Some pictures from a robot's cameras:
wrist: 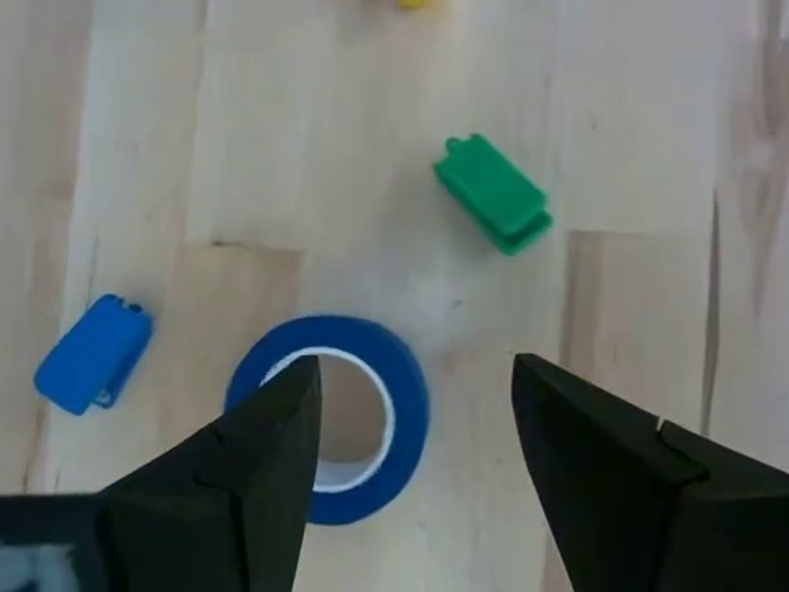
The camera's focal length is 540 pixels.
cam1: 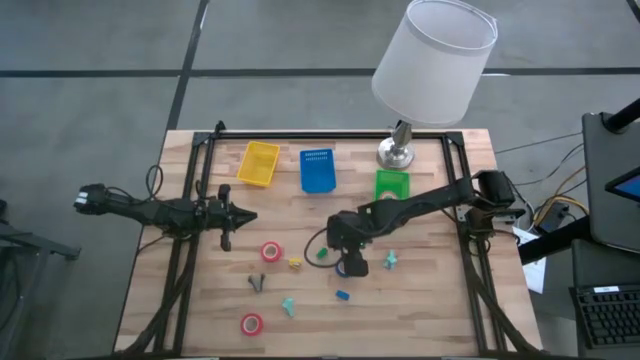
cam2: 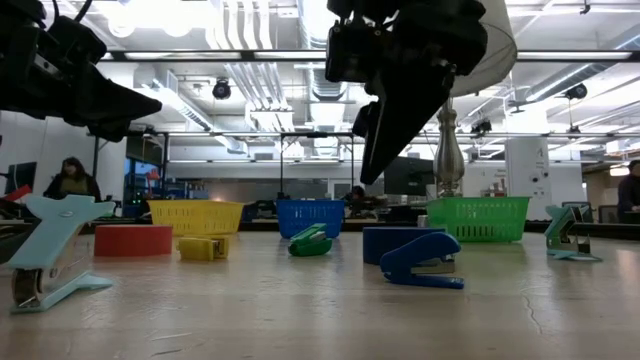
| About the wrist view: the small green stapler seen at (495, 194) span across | 0.02m |
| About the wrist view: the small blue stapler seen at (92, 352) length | 0.04m |
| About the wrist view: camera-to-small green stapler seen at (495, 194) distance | 0.16m |
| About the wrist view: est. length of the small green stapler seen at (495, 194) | 0.04m |
